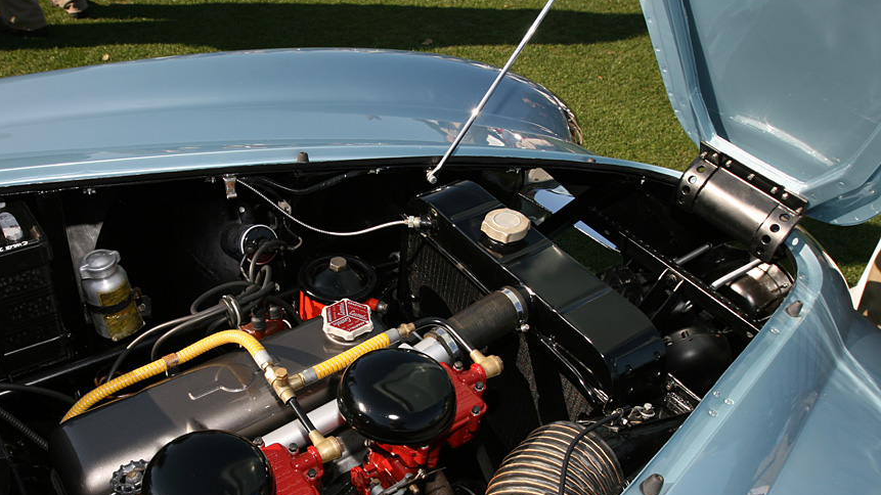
which is deeper point x=780, y=101 or point x=603, y=326
point x=780, y=101
Distance of the yellow fuel hose at x=171, y=360 relative to point x=62, y=255?
27.2 centimetres
Distance of point x=729, y=211 relative to point x=780, y=101?
15.4 centimetres
Depth to point x=729, y=211, please.
123.7 centimetres
Where along the depth axis is point x=62, y=255, counting from the camera?
124.8 centimetres
Estimate depth: the yellow fuel hose at x=171, y=360.
110.6 centimetres
